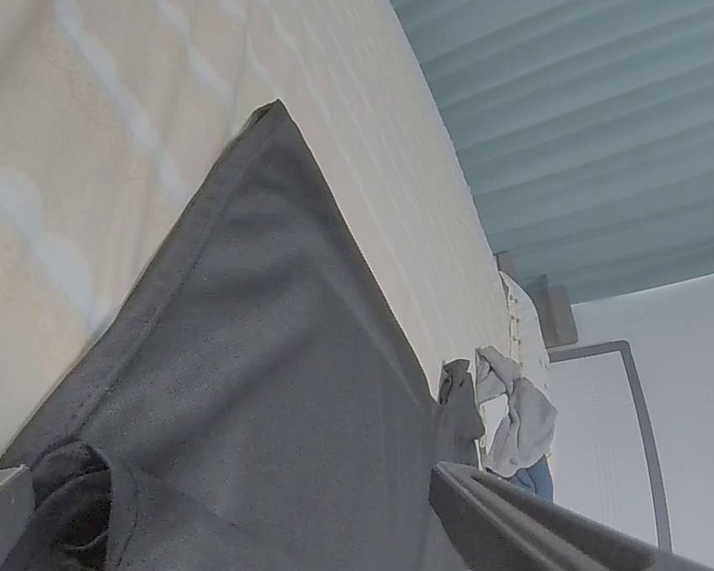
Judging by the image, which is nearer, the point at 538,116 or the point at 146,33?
the point at 146,33

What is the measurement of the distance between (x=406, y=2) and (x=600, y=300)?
62.91 inches

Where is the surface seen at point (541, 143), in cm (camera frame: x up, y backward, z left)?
(51.7, -162.0, -72.0)

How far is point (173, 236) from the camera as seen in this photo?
0.594 ft

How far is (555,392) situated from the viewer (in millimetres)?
1760

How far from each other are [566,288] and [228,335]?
7.103 ft

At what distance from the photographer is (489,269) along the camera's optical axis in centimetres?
136.0

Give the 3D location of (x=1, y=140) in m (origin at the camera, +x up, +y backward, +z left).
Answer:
(0.050, -0.109, 0.117)

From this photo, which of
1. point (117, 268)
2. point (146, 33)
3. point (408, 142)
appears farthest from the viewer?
point (408, 142)

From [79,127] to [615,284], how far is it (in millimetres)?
2299

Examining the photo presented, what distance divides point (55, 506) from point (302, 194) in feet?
0.766

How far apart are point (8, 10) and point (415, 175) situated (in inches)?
24.20

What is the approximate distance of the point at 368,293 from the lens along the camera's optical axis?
35.6 cm

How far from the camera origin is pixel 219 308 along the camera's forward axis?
0.195 m

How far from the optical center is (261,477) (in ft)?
0.653

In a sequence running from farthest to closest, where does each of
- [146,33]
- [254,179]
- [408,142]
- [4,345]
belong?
[408,142], [254,179], [146,33], [4,345]

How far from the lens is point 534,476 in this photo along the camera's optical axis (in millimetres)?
952

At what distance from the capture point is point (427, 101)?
3.707ft

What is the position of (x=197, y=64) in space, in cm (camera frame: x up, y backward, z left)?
(13.0, -22.4, 8.8)

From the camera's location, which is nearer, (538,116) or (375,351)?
(375,351)

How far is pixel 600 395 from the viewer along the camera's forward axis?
1.693m

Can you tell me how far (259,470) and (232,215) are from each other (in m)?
0.130
